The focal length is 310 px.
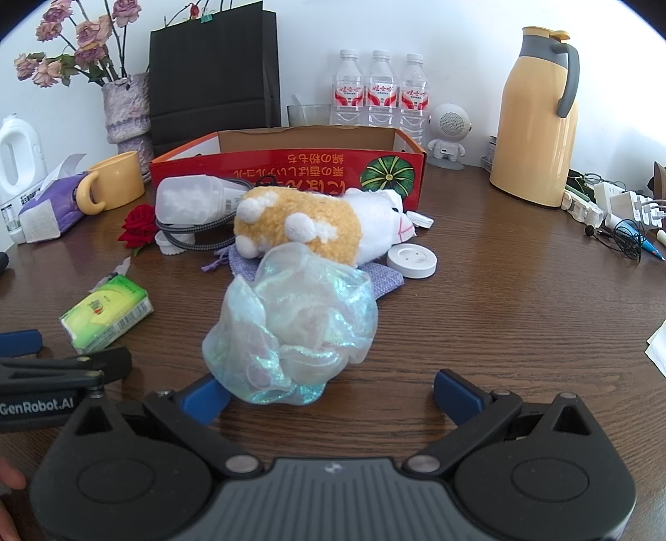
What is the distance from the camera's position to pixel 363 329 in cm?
12.3

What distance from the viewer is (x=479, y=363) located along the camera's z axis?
0.17 metres

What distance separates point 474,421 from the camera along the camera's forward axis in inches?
2.79

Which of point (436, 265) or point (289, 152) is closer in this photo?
point (436, 265)

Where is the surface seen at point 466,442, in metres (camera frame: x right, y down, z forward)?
(0.031, 0.034, 0.063)

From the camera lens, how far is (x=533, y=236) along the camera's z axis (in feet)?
1.03

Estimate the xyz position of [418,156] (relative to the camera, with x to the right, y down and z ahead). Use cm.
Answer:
(9.0, -15.4, 29.8)

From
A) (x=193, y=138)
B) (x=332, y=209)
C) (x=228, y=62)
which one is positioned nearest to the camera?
(x=332, y=209)

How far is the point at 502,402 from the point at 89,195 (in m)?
0.54

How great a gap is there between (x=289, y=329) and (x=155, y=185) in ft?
1.11

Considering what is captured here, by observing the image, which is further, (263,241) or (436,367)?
(263,241)

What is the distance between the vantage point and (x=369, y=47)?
0.47 metres

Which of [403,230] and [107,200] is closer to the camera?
[403,230]

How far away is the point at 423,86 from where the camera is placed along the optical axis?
1.555 ft

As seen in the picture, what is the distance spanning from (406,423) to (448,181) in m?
0.45

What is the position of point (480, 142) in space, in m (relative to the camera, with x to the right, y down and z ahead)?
(0.323, -0.349, 0.568)

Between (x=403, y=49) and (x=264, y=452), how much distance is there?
687mm

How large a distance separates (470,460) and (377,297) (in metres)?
0.16

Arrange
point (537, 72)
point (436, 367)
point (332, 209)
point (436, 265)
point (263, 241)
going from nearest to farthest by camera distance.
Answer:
point (436, 367)
point (332, 209)
point (263, 241)
point (436, 265)
point (537, 72)

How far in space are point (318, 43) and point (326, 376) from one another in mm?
653

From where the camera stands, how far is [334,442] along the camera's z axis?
134 millimetres

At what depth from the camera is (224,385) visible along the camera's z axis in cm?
11.3

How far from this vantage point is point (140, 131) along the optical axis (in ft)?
1.63
